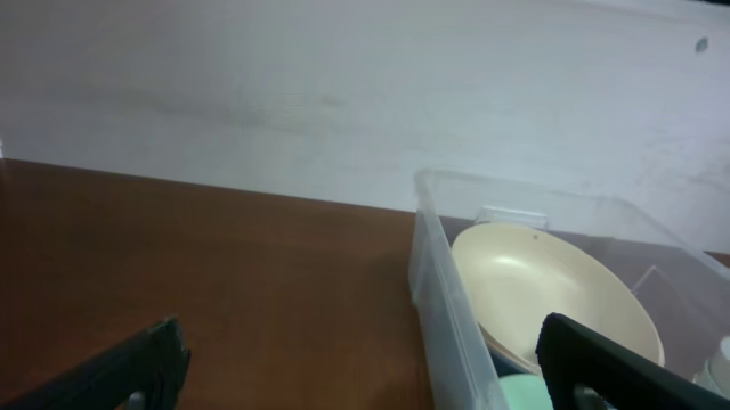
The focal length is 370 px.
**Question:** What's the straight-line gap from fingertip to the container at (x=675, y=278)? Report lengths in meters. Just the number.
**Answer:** 0.420

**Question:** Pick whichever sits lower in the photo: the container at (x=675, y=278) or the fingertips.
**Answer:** the fingertips

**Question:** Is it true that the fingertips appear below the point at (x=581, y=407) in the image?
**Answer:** no

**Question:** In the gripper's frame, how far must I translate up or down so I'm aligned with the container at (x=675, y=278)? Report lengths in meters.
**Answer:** 0.157 down

